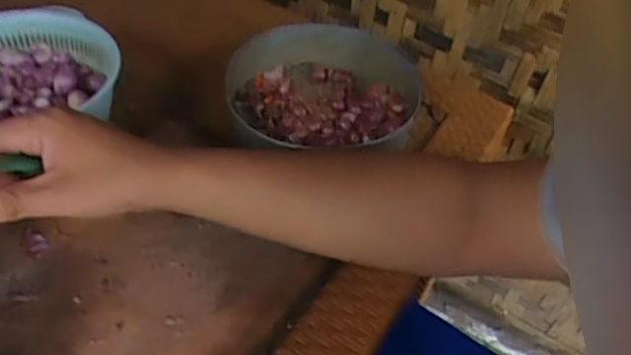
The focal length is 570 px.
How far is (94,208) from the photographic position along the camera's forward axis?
0.394 meters

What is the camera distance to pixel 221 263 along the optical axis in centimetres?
46.0

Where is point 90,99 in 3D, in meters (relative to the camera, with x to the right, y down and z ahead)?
(-0.214, -0.074, 0.545)

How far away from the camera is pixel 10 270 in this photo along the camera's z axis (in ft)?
1.448

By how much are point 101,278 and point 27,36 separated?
0.299 metres

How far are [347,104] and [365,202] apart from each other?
23.1 cm

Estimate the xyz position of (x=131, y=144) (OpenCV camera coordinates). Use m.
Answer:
(-0.130, -0.023, 0.406)

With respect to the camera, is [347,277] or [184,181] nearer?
[184,181]

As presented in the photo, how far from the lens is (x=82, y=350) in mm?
407

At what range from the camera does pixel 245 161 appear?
433 millimetres

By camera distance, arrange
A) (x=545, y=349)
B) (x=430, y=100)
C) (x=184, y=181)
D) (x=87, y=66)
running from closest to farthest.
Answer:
(x=184, y=181), (x=87, y=66), (x=430, y=100), (x=545, y=349)

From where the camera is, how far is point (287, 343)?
44.8 cm

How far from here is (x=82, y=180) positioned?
0.383 meters

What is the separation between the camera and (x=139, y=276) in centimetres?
45.4

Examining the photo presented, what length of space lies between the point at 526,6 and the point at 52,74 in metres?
0.582

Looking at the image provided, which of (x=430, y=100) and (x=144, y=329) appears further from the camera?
(x=430, y=100)

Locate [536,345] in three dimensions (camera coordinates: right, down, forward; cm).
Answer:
(45.9, 34.9, 119.1)

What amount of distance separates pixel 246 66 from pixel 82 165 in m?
0.296

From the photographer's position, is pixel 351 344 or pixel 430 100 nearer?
pixel 351 344

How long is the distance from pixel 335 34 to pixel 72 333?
1.494 feet

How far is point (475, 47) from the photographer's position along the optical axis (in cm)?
83.2

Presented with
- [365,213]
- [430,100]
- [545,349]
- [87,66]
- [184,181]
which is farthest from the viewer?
[545,349]

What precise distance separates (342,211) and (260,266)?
3.15 inches
